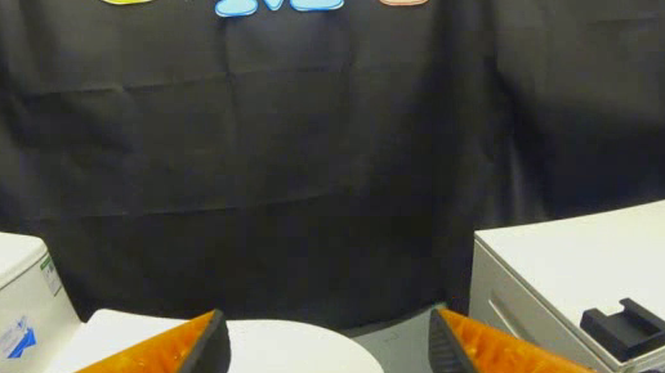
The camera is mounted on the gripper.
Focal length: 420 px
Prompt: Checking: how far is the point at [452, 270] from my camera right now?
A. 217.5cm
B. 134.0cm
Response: B.

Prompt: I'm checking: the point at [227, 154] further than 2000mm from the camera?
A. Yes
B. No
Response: B.

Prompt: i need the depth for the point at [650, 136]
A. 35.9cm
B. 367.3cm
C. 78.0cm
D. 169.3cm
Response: C.

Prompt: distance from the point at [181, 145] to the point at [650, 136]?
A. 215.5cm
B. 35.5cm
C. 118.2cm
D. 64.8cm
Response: C.

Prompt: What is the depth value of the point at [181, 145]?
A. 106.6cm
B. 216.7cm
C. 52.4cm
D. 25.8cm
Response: A.

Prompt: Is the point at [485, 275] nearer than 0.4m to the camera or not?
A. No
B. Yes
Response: A.

